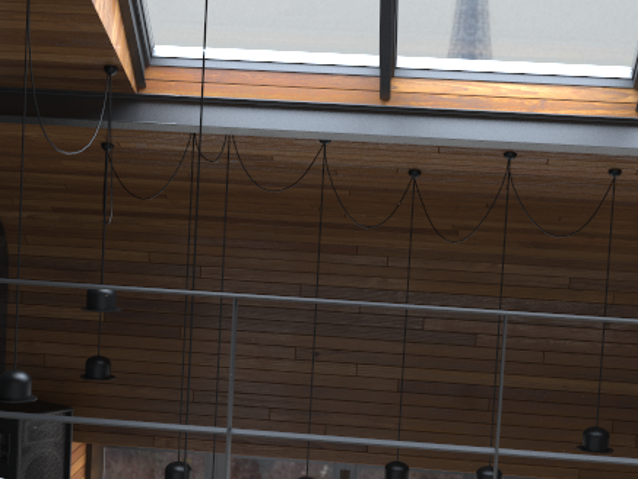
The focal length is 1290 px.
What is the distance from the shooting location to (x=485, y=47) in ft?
21.9

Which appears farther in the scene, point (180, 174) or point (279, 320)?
point (279, 320)

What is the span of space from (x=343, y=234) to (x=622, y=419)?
2310 mm

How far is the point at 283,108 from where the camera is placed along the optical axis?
6.81 meters

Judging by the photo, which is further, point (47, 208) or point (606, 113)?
point (47, 208)

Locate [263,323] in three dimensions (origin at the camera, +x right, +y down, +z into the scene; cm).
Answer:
(-39, 59, 909)

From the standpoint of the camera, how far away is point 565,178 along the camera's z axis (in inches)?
297

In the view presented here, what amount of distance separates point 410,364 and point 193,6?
340 centimetres

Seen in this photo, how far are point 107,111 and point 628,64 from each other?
107 inches

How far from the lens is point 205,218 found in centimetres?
873

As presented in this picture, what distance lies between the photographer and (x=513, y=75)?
6.76 metres

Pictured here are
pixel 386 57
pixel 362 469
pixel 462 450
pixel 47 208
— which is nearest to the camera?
pixel 462 450

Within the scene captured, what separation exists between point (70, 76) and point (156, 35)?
51 centimetres

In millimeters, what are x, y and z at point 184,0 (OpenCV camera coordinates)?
(-688, -1222, 6623)

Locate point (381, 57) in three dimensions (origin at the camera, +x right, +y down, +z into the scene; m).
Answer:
(0.31, -0.91, 6.52)

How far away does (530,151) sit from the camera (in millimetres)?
7170

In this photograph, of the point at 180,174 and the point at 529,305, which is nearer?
the point at 180,174

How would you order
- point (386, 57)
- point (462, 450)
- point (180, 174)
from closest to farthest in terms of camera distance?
point (462, 450), point (386, 57), point (180, 174)

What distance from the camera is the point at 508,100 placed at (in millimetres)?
6723

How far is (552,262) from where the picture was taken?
8.76 metres

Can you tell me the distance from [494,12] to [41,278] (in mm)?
4186

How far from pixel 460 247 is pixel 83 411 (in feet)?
9.62

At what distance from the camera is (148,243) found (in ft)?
29.6
